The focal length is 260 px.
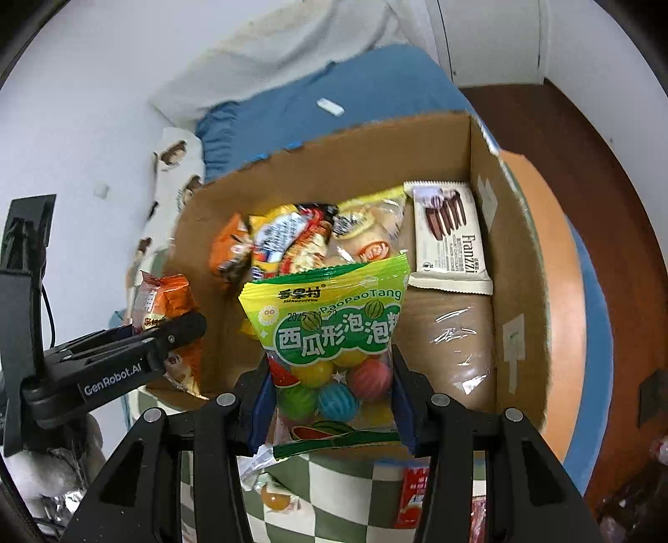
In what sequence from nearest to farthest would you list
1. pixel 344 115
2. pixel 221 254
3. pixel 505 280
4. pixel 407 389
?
pixel 407 389
pixel 505 280
pixel 221 254
pixel 344 115

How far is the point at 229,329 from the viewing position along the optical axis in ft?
1.01

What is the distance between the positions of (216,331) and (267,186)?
18.7cm

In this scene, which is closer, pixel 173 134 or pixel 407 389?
pixel 407 389

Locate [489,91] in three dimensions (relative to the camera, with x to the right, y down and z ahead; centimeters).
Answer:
(97.3, -117.2, 102.8)

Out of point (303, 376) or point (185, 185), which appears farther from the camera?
point (185, 185)

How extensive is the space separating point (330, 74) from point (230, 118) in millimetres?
526

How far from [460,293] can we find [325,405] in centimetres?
17.2

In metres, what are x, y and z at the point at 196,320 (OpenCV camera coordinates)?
(-0.094, 0.026, 0.161)

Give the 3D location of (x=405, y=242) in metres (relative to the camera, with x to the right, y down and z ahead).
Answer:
(0.071, -0.038, 0.238)

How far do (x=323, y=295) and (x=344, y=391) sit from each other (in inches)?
1.50

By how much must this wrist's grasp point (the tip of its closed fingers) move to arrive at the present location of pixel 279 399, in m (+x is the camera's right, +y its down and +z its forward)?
(-0.022, 0.012, -0.031)

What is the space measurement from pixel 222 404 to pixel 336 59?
138.5cm

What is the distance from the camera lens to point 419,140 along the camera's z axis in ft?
0.62

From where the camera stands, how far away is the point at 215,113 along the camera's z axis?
41.21 inches

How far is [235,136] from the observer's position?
97.7cm

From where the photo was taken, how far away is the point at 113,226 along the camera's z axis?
2.596ft

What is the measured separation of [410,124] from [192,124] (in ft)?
4.86

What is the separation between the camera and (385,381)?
0.10 m

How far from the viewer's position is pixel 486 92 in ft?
3.40

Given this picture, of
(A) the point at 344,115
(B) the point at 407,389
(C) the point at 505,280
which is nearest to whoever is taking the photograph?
(B) the point at 407,389

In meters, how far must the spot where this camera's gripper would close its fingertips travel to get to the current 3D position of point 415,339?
0.12

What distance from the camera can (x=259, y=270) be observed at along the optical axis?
272 millimetres

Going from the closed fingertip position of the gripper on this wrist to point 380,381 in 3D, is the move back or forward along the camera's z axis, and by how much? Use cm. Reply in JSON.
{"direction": "back", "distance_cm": 3.6}

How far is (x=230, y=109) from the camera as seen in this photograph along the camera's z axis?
1031 mm

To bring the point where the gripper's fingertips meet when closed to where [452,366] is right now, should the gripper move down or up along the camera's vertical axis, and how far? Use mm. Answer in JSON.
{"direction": "down", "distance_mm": 36}

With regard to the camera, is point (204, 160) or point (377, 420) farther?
point (204, 160)
